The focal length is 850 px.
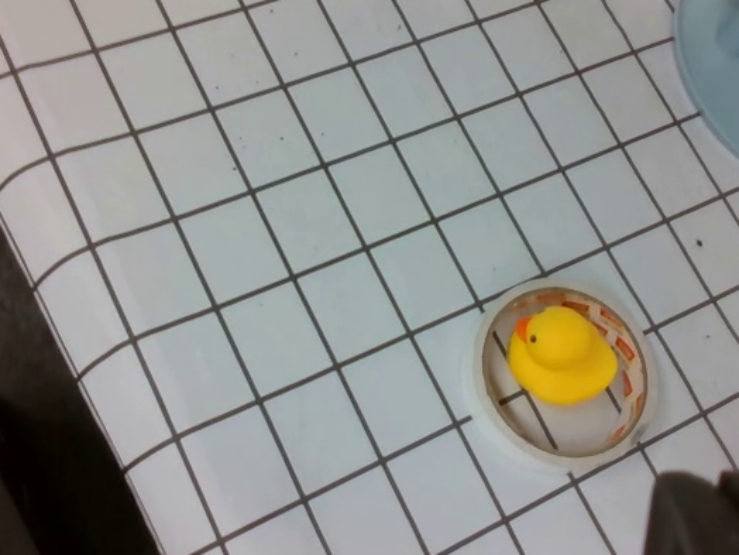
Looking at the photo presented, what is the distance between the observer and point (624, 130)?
48.0 cm

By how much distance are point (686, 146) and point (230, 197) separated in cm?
25.7

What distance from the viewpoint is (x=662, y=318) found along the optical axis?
0.45 metres

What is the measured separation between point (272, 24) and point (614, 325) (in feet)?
0.77

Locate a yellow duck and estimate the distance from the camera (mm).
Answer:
(560, 356), 386 mm

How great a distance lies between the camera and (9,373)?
3.376 ft

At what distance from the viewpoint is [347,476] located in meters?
0.39

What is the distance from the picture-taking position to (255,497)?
375 mm

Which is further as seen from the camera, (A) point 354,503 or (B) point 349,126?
(B) point 349,126

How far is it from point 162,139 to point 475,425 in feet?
0.68

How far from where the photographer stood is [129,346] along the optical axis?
1.268 ft

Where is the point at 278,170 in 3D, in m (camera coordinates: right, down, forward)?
(-0.046, -0.054, 0.428)

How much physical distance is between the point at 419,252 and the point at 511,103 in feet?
0.34

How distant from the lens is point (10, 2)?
1.401ft

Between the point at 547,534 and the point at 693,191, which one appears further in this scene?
the point at 693,191

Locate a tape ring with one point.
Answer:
(564,437)

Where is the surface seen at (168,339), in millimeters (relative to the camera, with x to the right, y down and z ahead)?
(-92, 29, 390)

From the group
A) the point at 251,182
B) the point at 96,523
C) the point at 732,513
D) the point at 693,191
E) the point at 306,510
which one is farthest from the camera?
the point at 96,523

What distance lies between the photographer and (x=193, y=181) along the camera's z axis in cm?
41.7
